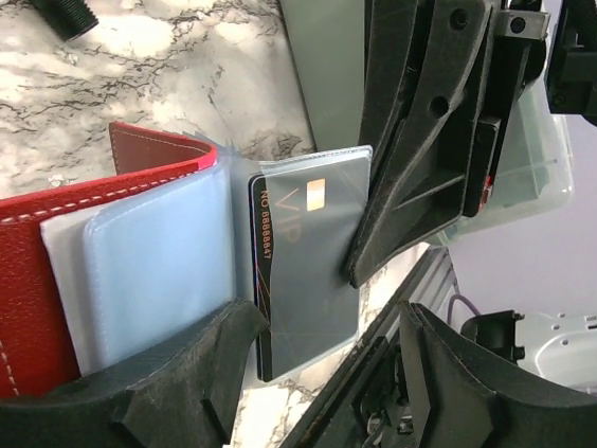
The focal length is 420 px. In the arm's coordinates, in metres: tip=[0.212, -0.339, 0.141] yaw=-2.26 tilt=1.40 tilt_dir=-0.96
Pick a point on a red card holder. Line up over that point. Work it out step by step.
Red card holder: at (38, 362)
Where the gripper would land: (285, 317)
Gap right in the picture ≈ -0.075 m
Gap up in the picture ≈ -0.025 m
Picture right, in the arm's axes = (cos(yaw), sin(yaw)) = (cos(-2.26), sin(-2.26)) = (-0.636, -0.772)
Picture up, in the arm's axes = (-sin(yaw), cos(yaw)) = (0.772, -0.636)
Move = gap right × picture right + gap up × picture up = -0.075 × (-0.636, -0.772) + (-0.025) × (0.772, -0.636) = (0.028, 0.074) m
Target = tip + move = (0.212, -0.339) + (0.028, 0.074) = (0.240, -0.265) m
Length of the move = √(0.028² + 0.074²) = 0.079 m
Lined up before moving (within 0.02 m)? 0.079 ≥ 0.02, so no
